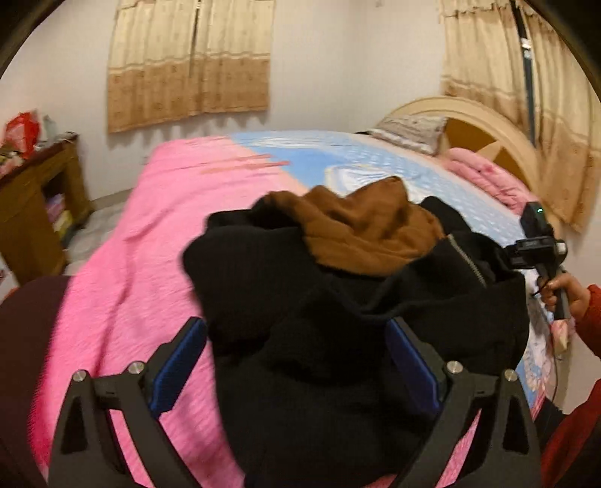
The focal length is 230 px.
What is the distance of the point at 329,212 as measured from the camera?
267 mm

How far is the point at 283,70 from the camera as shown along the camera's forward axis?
1.639m

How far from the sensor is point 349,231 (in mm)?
243

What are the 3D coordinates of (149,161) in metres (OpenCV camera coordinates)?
(-0.543, -0.349, 0.678)

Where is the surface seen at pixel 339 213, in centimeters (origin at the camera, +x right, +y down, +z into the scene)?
(5.1, -5.0, 26.0)

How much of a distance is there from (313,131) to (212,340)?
1.472 meters

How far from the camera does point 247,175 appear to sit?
546 millimetres

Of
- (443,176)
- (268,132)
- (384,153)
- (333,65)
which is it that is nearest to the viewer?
(443,176)

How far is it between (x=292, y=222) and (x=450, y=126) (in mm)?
1809

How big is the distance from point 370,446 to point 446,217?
0.404 meters

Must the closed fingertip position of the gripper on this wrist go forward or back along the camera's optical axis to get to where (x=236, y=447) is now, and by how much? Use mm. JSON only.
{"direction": "back", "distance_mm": 26}

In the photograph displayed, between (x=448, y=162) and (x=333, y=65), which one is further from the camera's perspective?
(x=333, y=65)

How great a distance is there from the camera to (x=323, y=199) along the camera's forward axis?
0.935 feet

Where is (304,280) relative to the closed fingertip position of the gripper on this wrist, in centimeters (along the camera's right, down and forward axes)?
(0.8, -1.3, 7.0)

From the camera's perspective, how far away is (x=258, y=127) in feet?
6.250

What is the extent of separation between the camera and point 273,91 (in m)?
1.739

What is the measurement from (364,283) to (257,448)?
0.167 m

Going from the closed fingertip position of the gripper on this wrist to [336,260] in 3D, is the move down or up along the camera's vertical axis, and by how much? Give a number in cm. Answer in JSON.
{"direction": "up", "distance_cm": 3.0}

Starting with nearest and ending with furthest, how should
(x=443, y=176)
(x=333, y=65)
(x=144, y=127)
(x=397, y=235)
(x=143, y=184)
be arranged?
(x=397, y=235)
(x=143, y=184)
(x=443, y=176)
(x=144, y=127)
(x=333, y=65)

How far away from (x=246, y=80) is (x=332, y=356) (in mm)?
2164

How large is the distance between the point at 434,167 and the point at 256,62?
1710 millimetres

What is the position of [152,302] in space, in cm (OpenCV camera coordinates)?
(-16.1, 5.3, 22.0)

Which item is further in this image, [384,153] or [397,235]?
[384,153]

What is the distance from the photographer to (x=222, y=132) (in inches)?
70.05

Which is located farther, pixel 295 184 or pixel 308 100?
pixel 308 100

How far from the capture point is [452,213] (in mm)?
375

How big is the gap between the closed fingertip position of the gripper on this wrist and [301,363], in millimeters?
41
